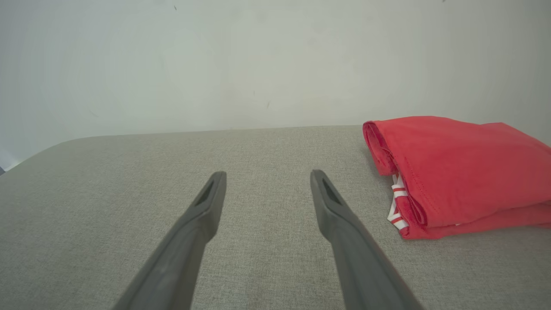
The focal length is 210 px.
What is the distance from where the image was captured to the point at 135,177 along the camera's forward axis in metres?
0.327

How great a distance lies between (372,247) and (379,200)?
19.6 cm

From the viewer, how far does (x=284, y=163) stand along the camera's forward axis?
0.322m

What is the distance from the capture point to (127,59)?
21.57 inches

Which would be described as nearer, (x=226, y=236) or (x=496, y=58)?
(x=226, y=236)

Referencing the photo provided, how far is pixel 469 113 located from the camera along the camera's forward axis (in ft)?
1.726

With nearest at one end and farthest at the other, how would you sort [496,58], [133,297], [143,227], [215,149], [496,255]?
1. [133,297]
2. [496,255]
3. [143,227]
4. [215,149]
5. [496,58]

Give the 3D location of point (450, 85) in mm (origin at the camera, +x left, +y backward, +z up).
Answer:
(-421, -495, 209)

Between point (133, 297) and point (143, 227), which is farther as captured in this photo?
point (143, 227)

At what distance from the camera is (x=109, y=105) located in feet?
2.076

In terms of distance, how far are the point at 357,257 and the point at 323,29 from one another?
53.2 centimetres

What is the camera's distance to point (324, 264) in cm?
19.2

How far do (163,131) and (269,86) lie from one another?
0.371 meters

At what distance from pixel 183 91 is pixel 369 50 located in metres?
0.485

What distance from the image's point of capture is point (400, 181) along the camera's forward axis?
0.763ft

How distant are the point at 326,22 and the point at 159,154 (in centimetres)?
44.4

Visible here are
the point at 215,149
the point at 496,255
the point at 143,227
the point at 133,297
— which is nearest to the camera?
the point at 133,297

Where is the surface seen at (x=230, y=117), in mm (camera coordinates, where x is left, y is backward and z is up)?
(132, -614, 158)

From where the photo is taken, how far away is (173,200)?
0.903 feet

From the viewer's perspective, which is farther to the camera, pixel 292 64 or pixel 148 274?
pixel 292 64

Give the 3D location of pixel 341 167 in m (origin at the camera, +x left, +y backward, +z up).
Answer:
(-0.093, -0.300, 0.006)

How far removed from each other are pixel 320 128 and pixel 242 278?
328 mm

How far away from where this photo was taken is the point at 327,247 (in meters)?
0.204
